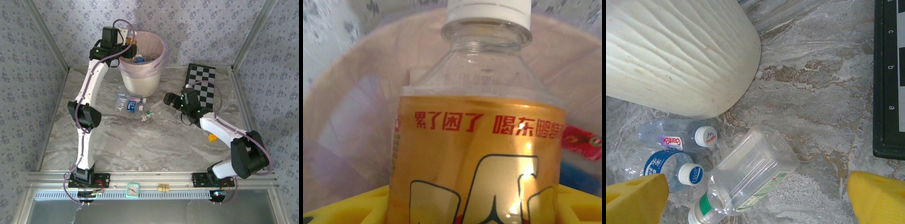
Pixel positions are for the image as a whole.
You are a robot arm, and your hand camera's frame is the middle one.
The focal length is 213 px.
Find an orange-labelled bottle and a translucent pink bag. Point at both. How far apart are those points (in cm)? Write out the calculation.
Orange-labelled bottle: pixel (479, 148), depth ~ 5.7 cm
Translucent pink bag: pixel (337, 148), depth ~ 15.8 cm
Gap in the image plane ~ 10.1 cm
Depth gap = 15.8 - 5.7 = 10.1 cm
Total distance = sqrt(gap in the image plane**2 + depth gap**2) = sqrt(10.1**2 + 10.1**2) = 14.3 cm
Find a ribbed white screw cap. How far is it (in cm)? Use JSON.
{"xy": [488, 6], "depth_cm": 7.6}
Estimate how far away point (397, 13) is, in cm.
22.4
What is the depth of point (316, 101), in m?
0.14
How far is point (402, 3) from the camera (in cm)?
21.7
